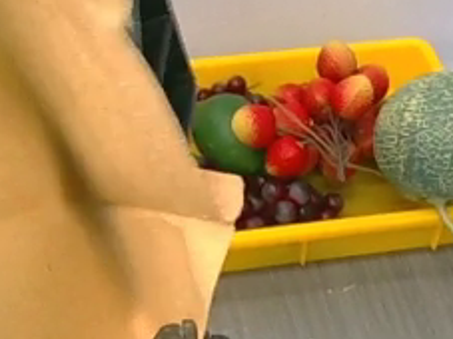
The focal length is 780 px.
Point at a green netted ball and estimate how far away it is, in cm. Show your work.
Pixel: (450, 136)
Opposite edges: (448, 72), (448, 200)
Span in pixels = 200 - 72 = 128 px
Actual span: about 10.4 cm
Distance from the camera = focal length * actual span / span in pixels = 780 * 10.4 / 128 = 63.4 cm
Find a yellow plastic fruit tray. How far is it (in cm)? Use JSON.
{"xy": [378, 224], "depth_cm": 67.9}
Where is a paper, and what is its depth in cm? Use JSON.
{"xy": [50, 226], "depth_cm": 16.1}
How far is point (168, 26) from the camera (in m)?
0.218
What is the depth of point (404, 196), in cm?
67.8
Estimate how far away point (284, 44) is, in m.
0.884
